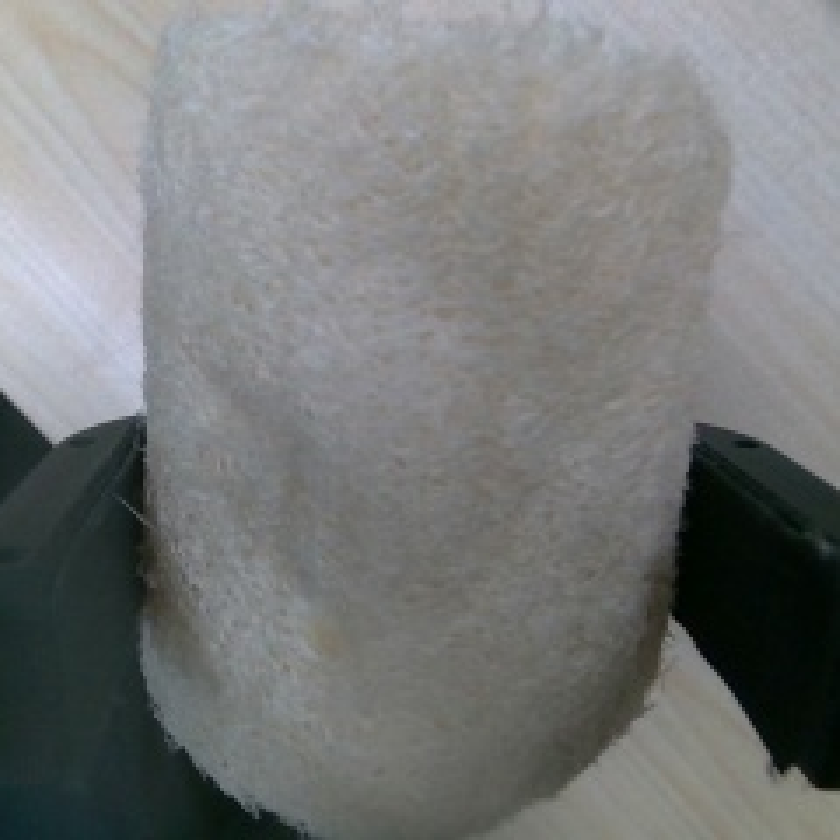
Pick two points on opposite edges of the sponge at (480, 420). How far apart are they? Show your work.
Real size ≈ 5.4 cm
Edges: (148, 420), (691, 420)
Size in pixels = 691 - 148 = 543 px
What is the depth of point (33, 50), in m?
0.16
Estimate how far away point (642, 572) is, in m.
0.08
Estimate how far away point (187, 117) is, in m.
0.07
